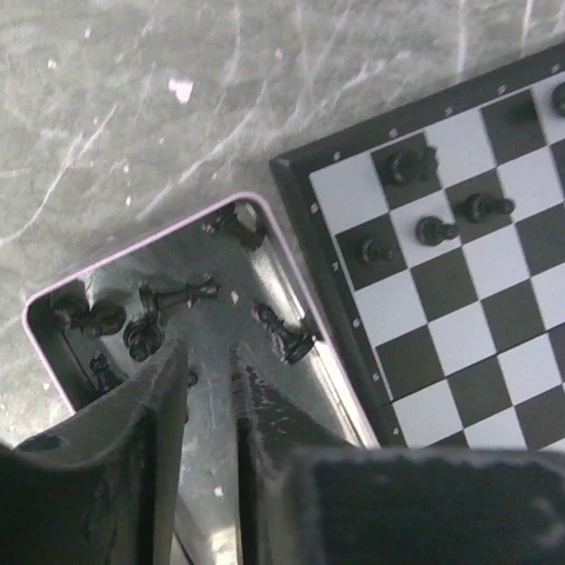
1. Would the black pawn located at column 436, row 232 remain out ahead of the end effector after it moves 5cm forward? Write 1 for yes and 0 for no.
1
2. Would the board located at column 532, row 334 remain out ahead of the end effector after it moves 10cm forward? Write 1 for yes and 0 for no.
0
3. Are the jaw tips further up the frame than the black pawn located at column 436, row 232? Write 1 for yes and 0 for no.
0
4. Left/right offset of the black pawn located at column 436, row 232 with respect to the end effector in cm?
right: 10.9cm
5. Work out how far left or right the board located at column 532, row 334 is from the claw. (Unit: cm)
right: 17.3cm
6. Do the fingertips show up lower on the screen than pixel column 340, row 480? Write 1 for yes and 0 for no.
0
